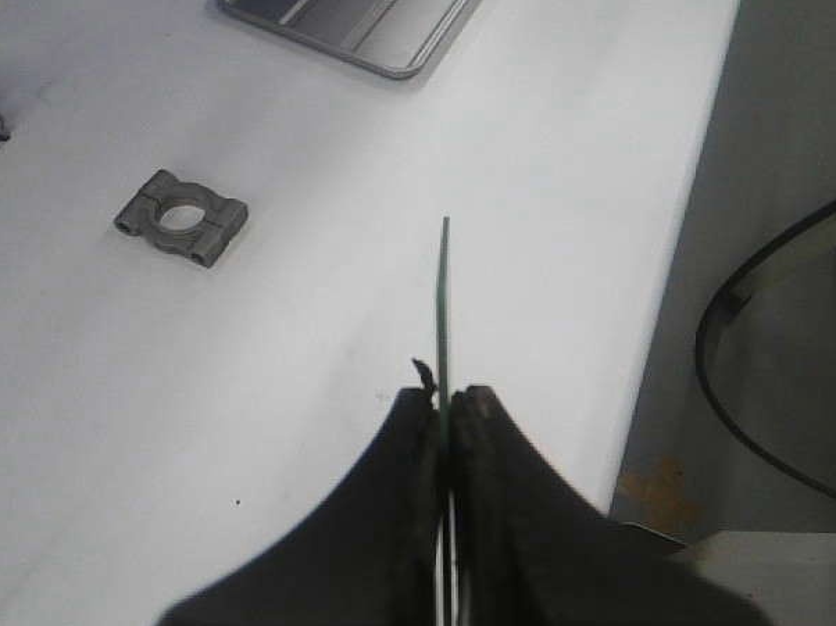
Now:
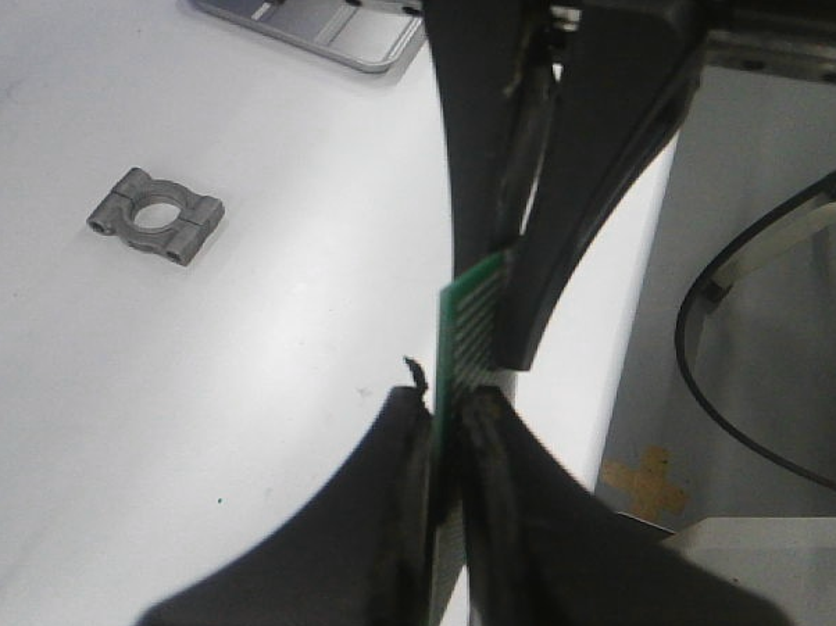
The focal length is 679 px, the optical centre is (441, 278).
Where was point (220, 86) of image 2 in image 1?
[246, 90]
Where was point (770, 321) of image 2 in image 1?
[789, 334]
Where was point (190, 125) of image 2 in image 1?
[217, 128]
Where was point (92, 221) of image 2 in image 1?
[118, 221]
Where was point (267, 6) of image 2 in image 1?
[294, 10]
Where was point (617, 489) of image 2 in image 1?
[631, 500]
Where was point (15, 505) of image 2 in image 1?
[38, 501]
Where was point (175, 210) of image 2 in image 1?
[200, 212]
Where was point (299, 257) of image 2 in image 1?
[321, 261]
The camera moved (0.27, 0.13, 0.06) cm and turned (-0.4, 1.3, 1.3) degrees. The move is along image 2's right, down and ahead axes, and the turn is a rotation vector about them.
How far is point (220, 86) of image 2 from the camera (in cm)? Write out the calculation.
In image 1: (246, 90)
Lens distortion: small
With the camera's turn undone = (246, 90) rotated by (0.4, -1.3, -1.3) degrees = (224, 88)
Disparity in x = 224 - 220 = 4 px, too small to triangulate
Depth ≈ 40.8 cm
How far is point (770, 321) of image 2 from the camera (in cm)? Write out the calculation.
In image 1: (789, 334)
Lens distortion: small
With the camera's turn undone = (789, 334) rotated by (0.4, -1.3, -1.3) degrees = (771, 321)
Disparity in x = 771 - 770 = 1 px, too small to triangulate
Depth ≈ 131.2 cm
